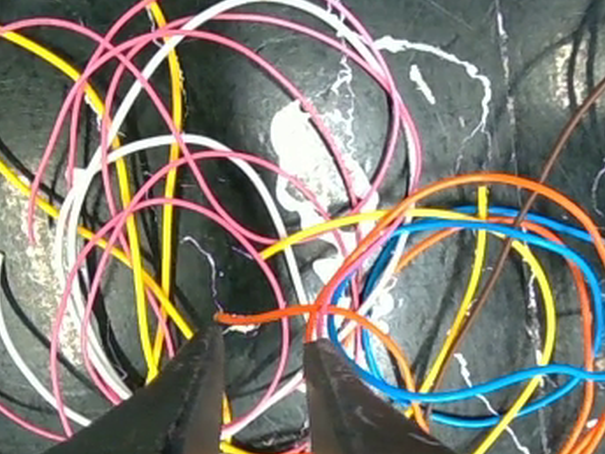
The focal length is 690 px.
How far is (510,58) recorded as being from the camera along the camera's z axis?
180 mm

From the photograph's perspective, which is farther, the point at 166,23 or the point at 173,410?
the point at 166,23

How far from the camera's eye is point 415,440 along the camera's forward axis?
0.088 meters

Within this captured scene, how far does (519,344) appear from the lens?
195 millimetres

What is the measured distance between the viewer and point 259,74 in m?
0.173

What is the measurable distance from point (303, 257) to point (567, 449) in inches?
3.74

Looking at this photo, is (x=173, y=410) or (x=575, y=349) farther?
(x=575, y=349)

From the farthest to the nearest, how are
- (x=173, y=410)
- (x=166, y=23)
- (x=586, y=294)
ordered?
(x=586, y=294), (x=166, y=23), (x=173, y=410)

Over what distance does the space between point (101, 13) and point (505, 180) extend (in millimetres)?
103

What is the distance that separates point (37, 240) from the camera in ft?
0.568

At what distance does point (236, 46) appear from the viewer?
6.24 inches

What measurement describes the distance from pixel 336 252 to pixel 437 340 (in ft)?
0.126

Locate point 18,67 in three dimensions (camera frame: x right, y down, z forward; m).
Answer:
(-0.069, -0.039, 0.166)

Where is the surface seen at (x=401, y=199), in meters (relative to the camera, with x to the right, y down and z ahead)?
(0.025, -0.007, 0.172)

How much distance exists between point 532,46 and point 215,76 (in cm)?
8.2

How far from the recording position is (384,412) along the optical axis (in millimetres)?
98

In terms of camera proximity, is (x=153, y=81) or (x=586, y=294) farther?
(x=586, y=294)

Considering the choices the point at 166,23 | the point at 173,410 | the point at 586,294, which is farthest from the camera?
the point at 586,294

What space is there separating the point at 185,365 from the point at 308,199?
72mm

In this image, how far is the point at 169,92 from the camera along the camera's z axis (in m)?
0.171

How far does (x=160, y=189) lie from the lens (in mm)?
174

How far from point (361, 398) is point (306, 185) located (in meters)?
0.085

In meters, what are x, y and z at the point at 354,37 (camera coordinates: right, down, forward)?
(0.013, -0.047, 0.174)
